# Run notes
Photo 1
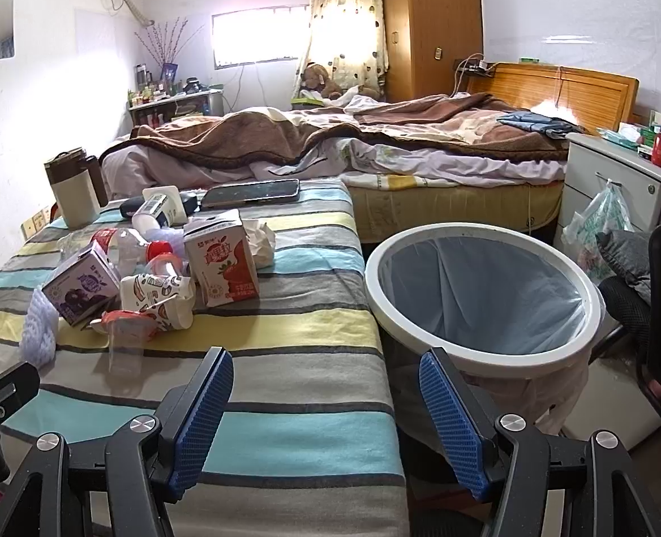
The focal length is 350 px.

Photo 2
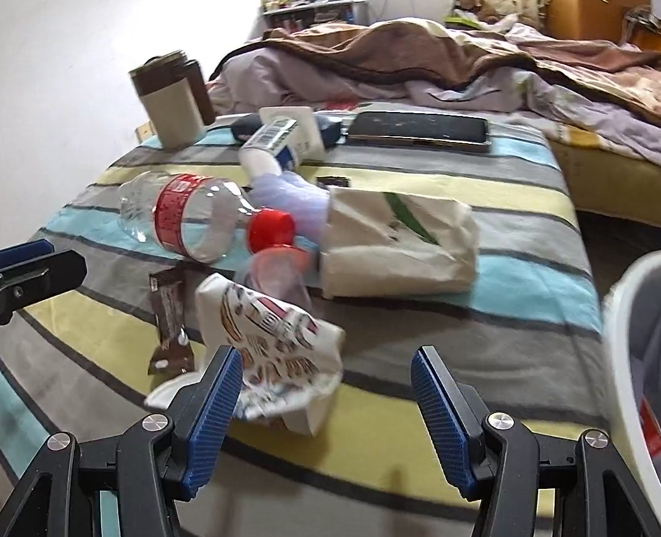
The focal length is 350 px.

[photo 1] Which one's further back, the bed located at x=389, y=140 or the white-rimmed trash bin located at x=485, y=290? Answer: My answer is the bed.
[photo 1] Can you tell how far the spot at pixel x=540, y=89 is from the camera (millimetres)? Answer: I'd estimate 1335 mm.
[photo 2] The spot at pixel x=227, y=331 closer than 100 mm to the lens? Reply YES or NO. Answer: NO
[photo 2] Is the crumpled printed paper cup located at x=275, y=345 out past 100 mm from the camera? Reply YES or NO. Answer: YES
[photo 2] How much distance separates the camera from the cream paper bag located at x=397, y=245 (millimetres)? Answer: Somewhere near 173 mm.
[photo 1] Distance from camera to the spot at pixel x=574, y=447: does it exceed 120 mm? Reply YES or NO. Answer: NO
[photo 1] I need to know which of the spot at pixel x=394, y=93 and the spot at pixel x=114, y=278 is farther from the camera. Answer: My answer is the spot at pixel x=394, y=93.
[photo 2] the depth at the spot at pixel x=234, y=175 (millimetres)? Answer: Estimated at 341 mm.
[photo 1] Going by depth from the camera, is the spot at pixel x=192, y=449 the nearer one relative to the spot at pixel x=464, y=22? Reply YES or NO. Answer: YES
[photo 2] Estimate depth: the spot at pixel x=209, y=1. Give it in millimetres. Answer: About 1573 mm from the camera.
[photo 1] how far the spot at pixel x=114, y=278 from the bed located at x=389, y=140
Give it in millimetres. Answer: They're about 949 mm apart.
